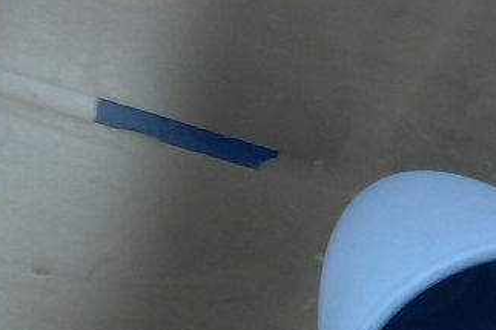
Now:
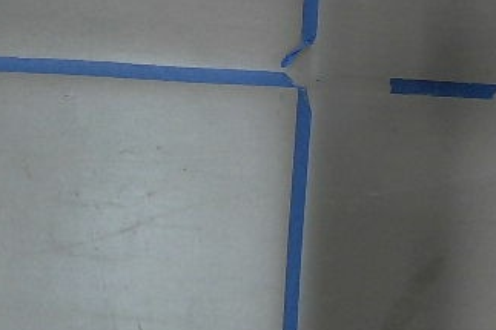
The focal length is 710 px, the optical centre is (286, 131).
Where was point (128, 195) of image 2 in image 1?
out of view
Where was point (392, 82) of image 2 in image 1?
[99, 104]
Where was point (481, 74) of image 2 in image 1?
[247, 126]
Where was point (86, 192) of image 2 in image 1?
out of view
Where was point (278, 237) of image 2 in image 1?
out of view
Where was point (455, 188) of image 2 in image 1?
[171, 293]
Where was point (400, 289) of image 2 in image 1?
out of view
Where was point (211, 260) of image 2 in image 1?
out of view
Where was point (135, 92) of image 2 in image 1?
out of view
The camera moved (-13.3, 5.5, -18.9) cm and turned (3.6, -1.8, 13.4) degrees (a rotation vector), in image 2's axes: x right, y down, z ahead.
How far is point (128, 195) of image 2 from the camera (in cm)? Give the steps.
In image 1: out of view, so can't triangulate
Depth ≈ 48.3 cm
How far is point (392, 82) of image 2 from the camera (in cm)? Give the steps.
In image 1: (99, 104)
Lens distortion: small
Without the rotation = (99, 104) rotated by (-3.6, 1.8, -13.4) degrees = (126, 189)
Disparity in x = 126 − 392 = -266 px
Pixels from centre = 126 − 286 = -160 px
Depth = (focal length × move right − pixels from centre × move ahead) ÷ disparity = (710 × (-13.3) − (-160) × (-18.9)) ÷ (-266) = (-9443 − 3024) ÷ (-266) = -12467 ÷ (-266) = 46.9 cm
